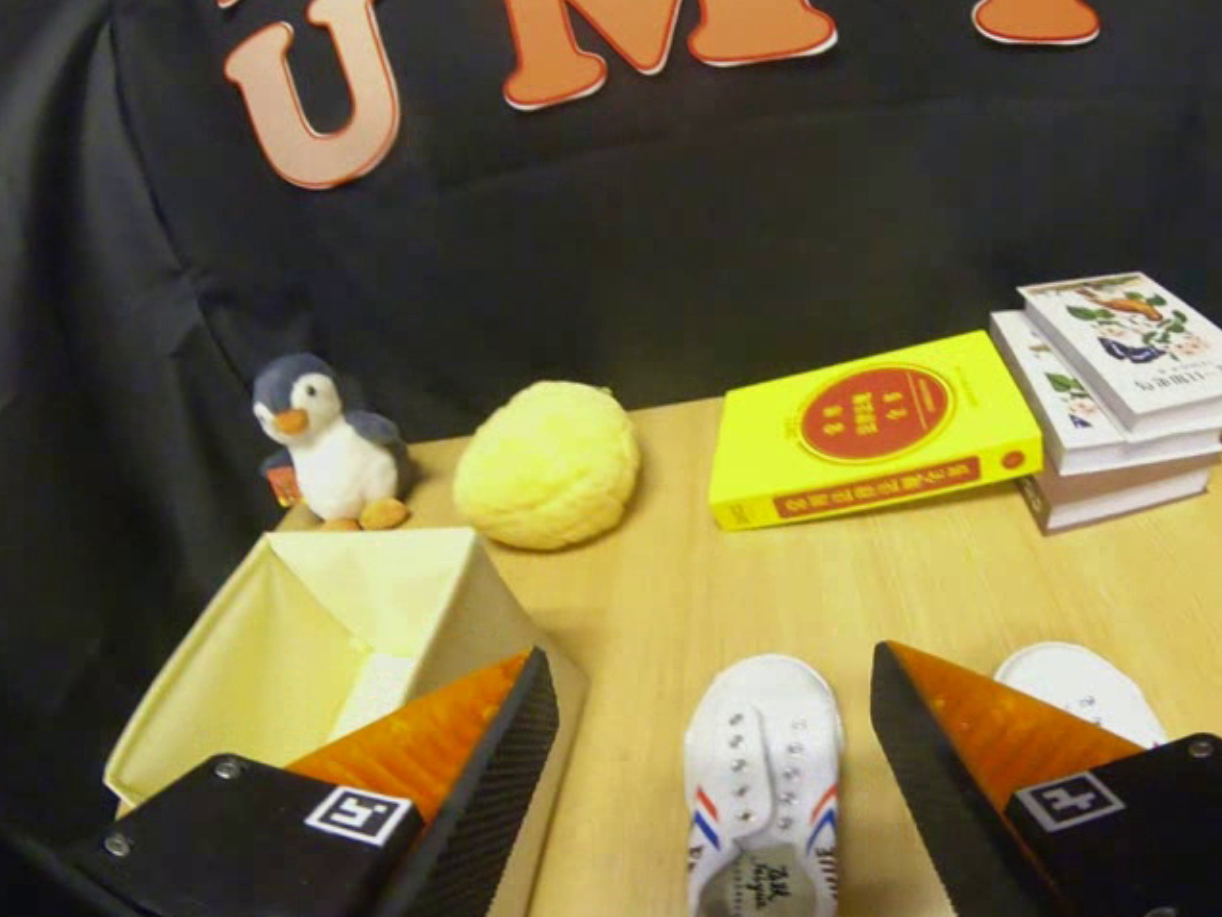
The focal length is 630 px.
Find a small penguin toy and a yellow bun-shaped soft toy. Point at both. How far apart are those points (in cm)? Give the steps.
Small penguin toy: pixel (339, 466), depth ≈ 50.8 cm
Yellow bun-shaped soft toy: pixel (552, 460), depth ≈ 46.5 cm
Gap in the image plane ≈ 22.0 cm
Depth gap = 50.8 - 46.5 = 4.3 cm
Straight-line distance = √(gap in the image plane² + depth gap²) = √(22.0² + 4.3²) = 22.4 cm
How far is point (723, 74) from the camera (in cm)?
53.9
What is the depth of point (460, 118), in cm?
59.0
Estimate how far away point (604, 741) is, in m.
0.321
